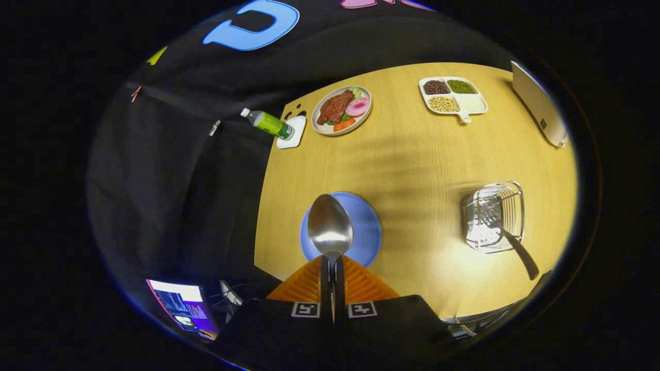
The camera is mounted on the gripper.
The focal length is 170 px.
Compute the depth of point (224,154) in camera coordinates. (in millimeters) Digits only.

786

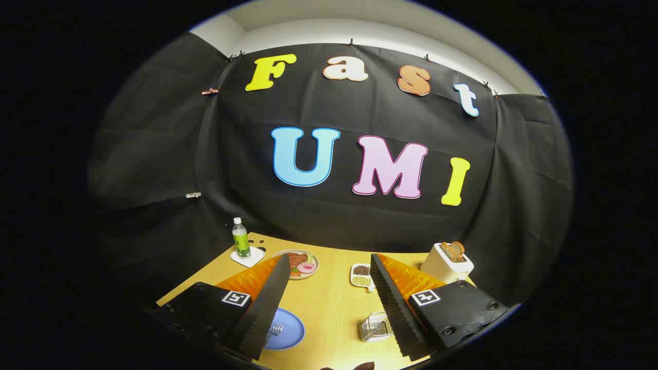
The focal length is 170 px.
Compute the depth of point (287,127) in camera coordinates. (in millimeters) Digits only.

759

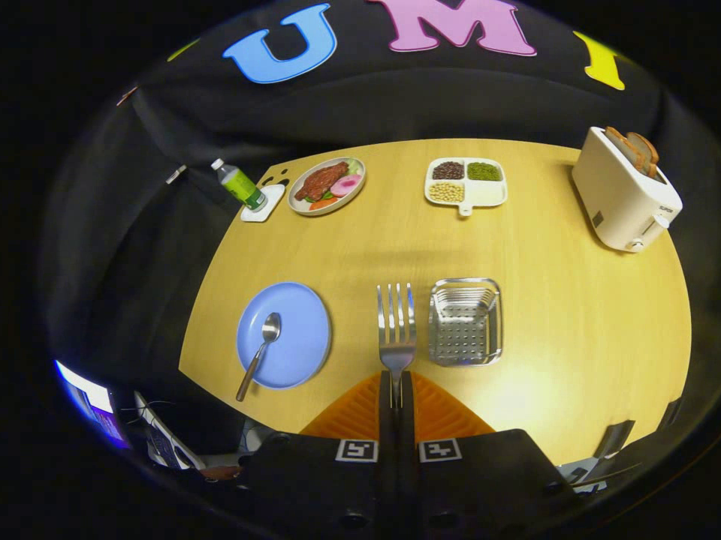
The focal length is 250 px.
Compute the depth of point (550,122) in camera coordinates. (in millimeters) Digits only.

403

